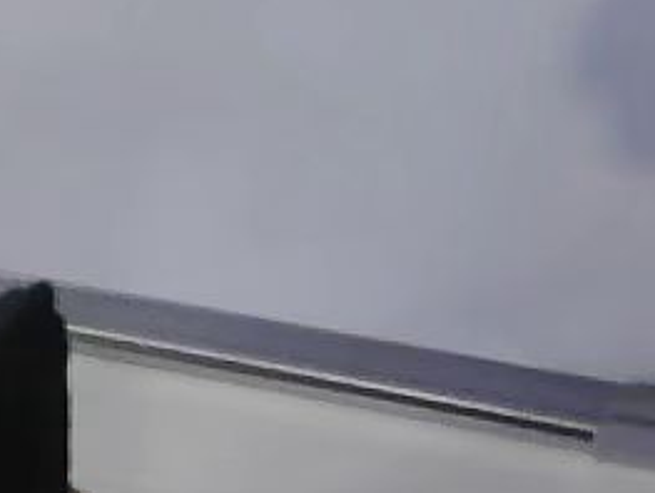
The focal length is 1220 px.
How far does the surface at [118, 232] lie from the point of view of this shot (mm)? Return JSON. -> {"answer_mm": 366}
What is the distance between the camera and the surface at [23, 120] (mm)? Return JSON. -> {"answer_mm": 383}
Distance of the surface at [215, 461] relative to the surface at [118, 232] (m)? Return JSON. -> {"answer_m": 0.07}
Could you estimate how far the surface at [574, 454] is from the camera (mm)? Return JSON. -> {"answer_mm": 326}
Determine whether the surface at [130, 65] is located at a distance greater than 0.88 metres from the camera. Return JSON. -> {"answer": false}
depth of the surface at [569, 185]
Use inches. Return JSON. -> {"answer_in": 14}
